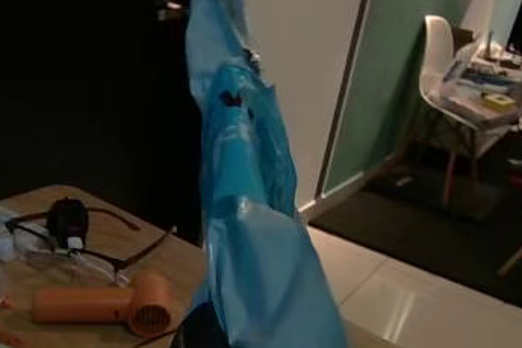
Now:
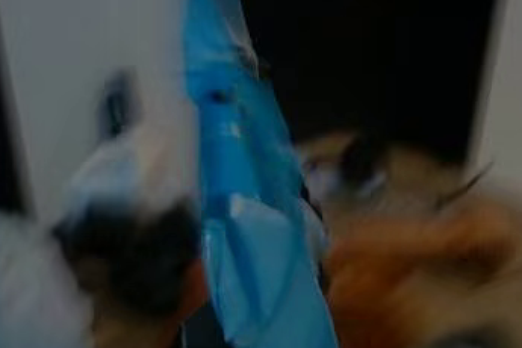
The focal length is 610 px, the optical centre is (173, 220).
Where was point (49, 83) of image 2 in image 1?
out of view
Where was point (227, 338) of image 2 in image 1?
on the gripper
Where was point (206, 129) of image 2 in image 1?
on the gripper
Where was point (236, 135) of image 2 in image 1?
on the gripper
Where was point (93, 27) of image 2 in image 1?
out of view
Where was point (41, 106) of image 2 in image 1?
out of view
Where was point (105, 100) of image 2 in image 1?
out of view
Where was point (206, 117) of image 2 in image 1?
on the gripper
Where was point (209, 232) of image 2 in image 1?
on the gripper
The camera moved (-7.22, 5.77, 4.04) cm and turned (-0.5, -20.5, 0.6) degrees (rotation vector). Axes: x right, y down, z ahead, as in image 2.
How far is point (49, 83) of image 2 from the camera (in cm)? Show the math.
In image 1: out of view, so can't triangulate
Depth ≈ 88.5 cm
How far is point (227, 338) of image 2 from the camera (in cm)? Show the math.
In image 1: it moves with the camera, so can't triangulate
Depth ≈ 7.4 cm
